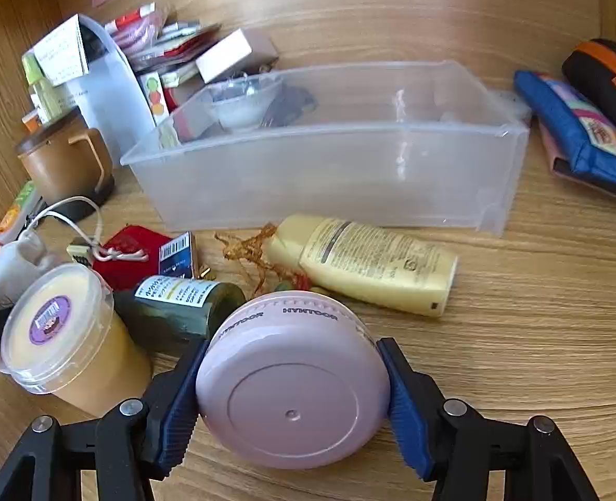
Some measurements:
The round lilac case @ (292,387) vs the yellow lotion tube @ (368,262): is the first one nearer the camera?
Yes

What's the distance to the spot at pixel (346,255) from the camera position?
6in

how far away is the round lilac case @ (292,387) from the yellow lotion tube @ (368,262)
3in

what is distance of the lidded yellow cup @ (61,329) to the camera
4in

